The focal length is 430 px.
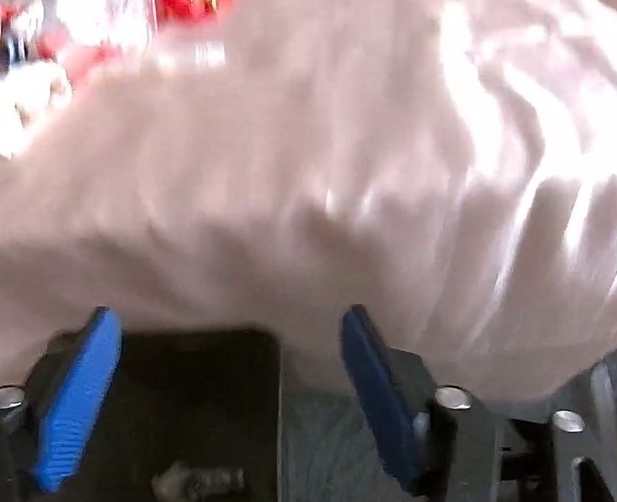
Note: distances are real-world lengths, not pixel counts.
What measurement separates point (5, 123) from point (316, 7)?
0.663 ft

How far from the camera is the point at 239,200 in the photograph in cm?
16.4

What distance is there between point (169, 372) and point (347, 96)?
0.216 metres

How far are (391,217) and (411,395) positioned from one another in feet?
0.308

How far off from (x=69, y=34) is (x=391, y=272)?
22.4 cm

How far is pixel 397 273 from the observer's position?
0.193m

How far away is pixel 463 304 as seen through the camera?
223 mm

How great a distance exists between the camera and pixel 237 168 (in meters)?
0.171

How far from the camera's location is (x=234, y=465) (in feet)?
0.820

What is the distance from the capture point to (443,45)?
206 millimetres

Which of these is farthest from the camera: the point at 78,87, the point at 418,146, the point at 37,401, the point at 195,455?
the point at 195,455

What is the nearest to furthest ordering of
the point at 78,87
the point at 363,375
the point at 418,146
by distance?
the point at 363,375
the point at 418,146
the point at 78,87

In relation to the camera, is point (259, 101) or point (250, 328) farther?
point (250, 328)

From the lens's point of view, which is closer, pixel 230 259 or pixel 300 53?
pixel 230 259

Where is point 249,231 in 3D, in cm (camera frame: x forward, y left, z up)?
(16.7, 2.3, 0.8)

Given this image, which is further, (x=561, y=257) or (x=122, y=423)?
(x=122, y=423)

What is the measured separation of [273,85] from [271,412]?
19.9 centimetres

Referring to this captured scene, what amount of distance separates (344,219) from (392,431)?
9.8 cm

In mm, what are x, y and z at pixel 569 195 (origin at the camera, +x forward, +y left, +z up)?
(164, -118, 21)

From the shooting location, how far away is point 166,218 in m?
0.164

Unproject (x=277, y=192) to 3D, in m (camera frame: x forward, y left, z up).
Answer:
(0.164, 0.012, 0.022)

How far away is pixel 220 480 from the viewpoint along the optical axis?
0.246m

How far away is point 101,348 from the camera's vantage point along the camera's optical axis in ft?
0.315
